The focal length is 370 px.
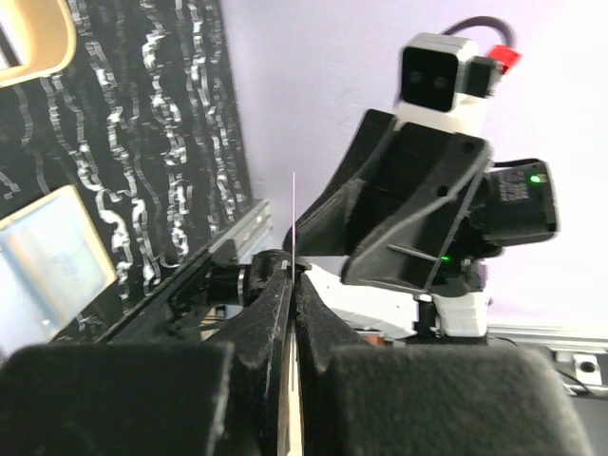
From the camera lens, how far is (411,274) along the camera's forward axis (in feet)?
0.73

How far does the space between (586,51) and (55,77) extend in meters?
0.71

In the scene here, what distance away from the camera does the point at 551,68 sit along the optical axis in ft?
1.91

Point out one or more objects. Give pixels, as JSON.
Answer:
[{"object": "card", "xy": [294, 214]}]

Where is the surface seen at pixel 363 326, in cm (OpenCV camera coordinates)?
(9.7, 14.0, 54.6)

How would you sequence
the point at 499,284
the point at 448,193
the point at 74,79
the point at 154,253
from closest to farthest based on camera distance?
the point at 448,193, the point at 74,79, the point at 154,253, the point at 499,284

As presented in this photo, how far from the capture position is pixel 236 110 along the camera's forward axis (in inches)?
26.75

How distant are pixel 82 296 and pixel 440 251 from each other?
302 mm

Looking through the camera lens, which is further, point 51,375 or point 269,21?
point 269,21

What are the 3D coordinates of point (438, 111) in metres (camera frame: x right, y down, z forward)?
(0.096, -0.081, 0.252)

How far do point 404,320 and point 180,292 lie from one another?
317mm

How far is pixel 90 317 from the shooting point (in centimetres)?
34.9

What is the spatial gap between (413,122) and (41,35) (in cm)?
28.9

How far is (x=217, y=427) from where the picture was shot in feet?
0.11

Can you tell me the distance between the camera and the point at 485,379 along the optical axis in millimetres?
32

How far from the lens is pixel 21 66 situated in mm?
278

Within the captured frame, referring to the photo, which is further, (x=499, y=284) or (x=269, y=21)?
(x=499, y=284)

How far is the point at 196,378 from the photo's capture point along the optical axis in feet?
0.10
